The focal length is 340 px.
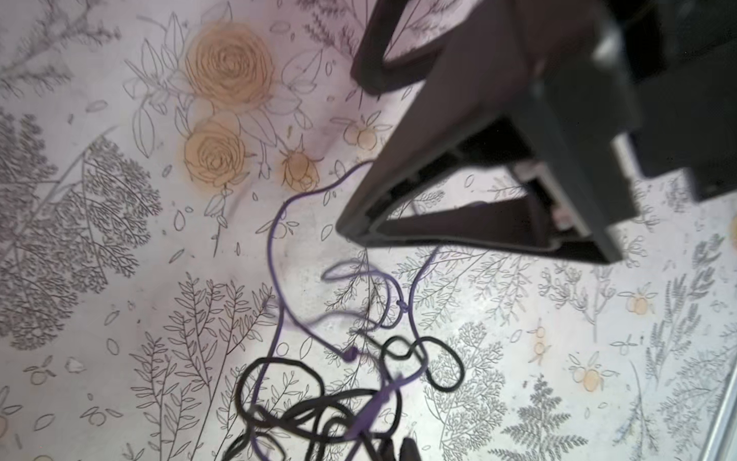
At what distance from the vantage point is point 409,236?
107mm

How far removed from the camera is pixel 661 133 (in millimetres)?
58

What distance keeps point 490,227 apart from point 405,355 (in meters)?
0.108

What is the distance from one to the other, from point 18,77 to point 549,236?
0.721ft

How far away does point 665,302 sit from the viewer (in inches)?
8.30

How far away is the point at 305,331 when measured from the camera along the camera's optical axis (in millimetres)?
175

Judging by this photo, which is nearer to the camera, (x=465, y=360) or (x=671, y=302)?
(x=465, y=360)

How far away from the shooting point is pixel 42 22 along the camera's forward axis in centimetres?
16.9

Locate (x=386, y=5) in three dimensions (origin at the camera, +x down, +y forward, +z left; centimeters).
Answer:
(-7.5, 13.0, -0.7)

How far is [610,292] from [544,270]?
5.1cm

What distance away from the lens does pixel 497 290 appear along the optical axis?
193mm

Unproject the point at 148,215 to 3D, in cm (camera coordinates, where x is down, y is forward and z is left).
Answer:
(-0.6, 16.9, 10.0)

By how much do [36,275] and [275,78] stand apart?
133 mm

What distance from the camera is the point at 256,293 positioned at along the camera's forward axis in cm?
17.3

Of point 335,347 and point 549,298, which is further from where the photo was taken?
point 549,298

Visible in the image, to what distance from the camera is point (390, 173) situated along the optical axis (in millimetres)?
79

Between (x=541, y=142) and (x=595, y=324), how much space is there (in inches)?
7.99

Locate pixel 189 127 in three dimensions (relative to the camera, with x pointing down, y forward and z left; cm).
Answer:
(-4.5, 17.4, 8.3)

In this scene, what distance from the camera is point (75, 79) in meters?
0.169

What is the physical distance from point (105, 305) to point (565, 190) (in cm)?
18.9

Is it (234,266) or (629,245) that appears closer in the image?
(234,266)
